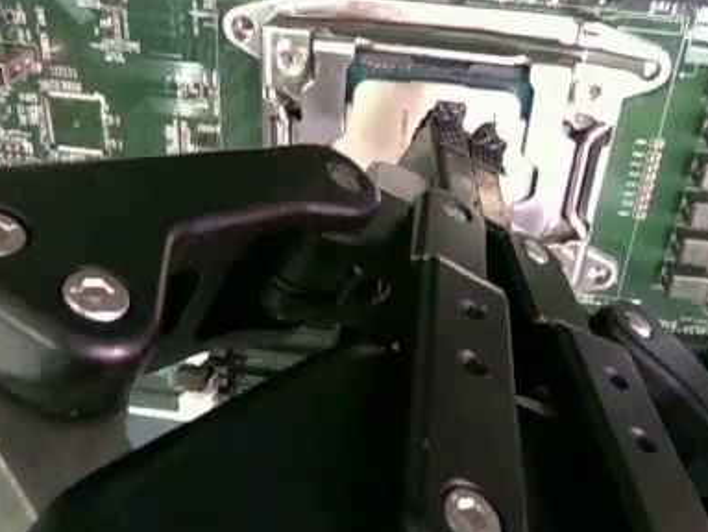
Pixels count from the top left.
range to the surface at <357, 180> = 11.3 centimeters
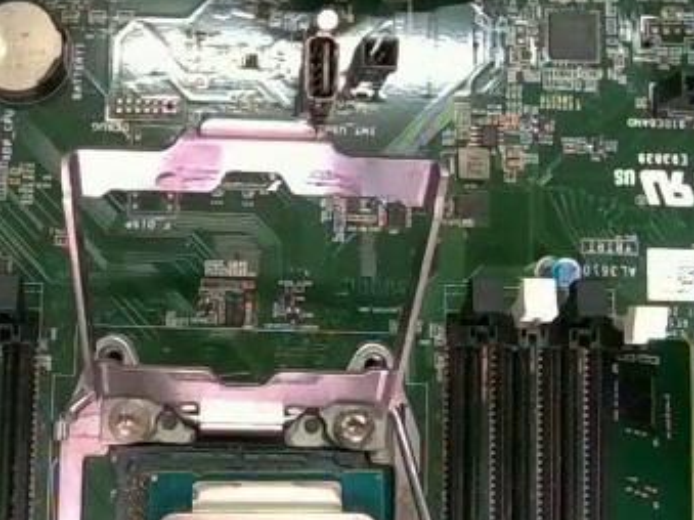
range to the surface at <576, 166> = 18.8 centimeters
